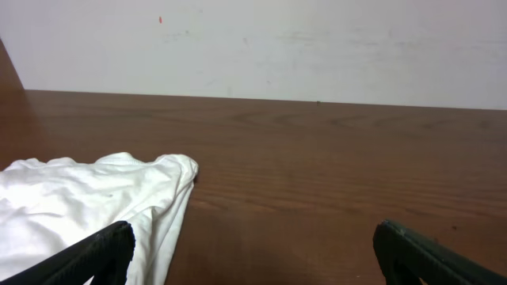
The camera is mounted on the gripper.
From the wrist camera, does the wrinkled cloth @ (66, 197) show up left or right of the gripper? The wrinkled cloth @ (66, 197)? left.
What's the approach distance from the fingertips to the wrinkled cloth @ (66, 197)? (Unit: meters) It's 0.139 meters.
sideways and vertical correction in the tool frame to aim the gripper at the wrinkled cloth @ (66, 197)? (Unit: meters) Move 0.195 meters to the left and 0.094 meters down.
